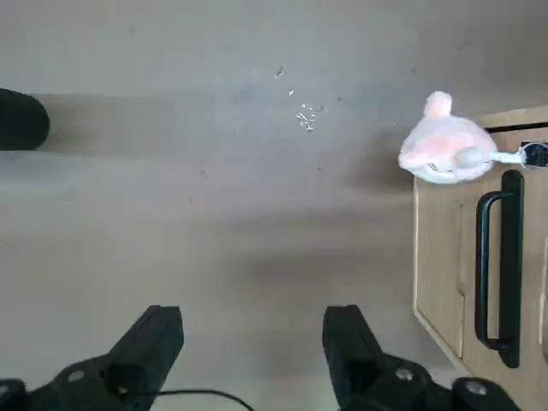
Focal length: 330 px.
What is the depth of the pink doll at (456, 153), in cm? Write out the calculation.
Physical size: about 6.8 cm
Edge pixels: (435, 182), (478, 126)
Size in the image = sqrt((478 - 435)^2 + (182 - 126)^2) = 71 px
Distance = focal length * physical size / size in the image = 330 * 6.8 / 71 = 31.6 cm
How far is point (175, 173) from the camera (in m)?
0.570
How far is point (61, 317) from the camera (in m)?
0.617
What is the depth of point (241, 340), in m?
0.624
